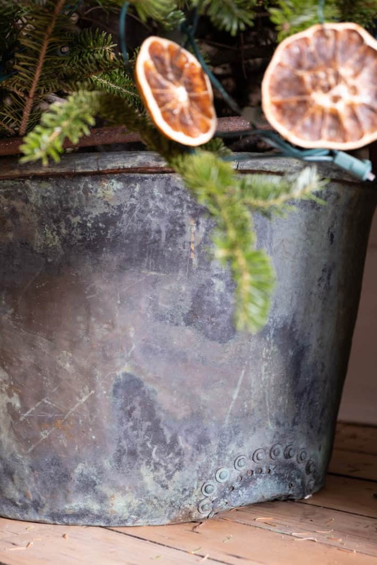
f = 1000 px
What's the overall length of the dried orange slice at (176, 90)? Answer in millimeters. Roughly is fine. Tell me briefly.
I make the dried orange slice at (176, 90) about 69 millimetres.

